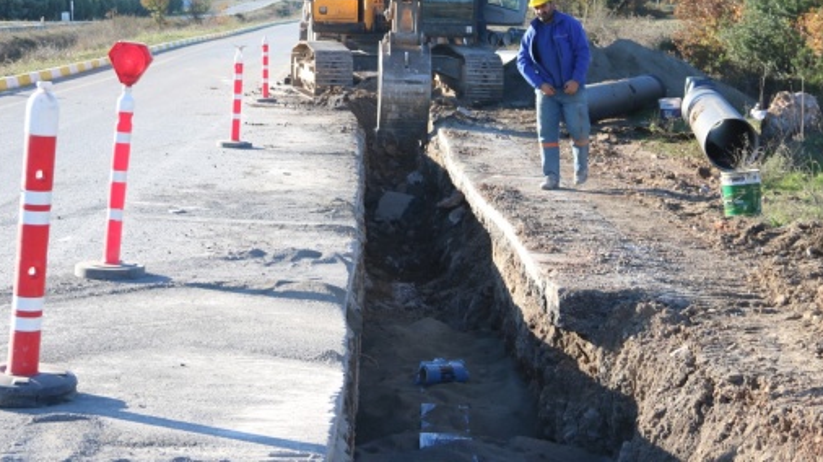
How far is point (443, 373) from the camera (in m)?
8.102
